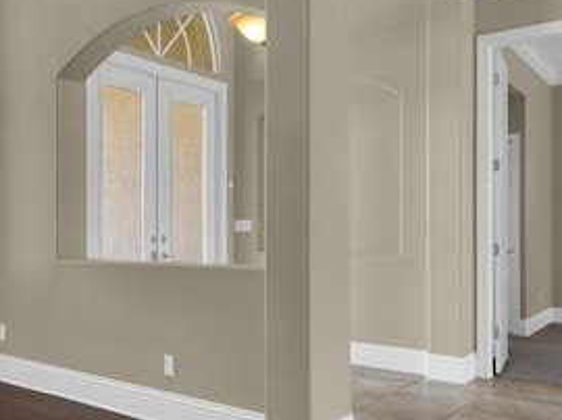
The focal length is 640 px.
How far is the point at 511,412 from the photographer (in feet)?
14.5

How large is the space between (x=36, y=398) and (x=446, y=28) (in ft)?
13.4

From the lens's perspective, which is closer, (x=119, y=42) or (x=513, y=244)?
(x=119, y=42)

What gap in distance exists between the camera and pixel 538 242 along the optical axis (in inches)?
319

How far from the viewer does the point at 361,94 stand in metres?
5.56

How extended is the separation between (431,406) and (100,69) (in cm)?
356

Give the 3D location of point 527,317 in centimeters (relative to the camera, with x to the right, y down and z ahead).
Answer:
(259, 120, 778)

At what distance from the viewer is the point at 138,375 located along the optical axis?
393cm

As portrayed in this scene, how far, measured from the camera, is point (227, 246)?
23.1 ft

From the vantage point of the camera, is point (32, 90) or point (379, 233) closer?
point (32, 90)

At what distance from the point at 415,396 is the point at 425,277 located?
97 cm

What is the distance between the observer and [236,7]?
3.67m

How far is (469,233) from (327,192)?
2243 millimetres

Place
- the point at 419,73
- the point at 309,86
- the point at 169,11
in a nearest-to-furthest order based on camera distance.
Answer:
the point at 309,86 < the point at 169,11 < the point at 419,73

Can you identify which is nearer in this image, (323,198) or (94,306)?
(323,198)

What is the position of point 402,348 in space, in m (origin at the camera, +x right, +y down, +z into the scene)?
(0.91, 1.10, 5.35)

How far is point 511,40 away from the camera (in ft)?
17.8

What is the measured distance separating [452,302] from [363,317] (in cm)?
72

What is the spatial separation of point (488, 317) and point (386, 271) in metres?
0.79

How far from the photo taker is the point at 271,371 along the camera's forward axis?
3.25 metres

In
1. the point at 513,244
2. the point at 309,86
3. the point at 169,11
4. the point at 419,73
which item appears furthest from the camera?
the point at 513,244

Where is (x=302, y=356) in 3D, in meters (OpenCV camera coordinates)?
(0.09, 0.71, 3.16)

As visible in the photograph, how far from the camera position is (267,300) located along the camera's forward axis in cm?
328
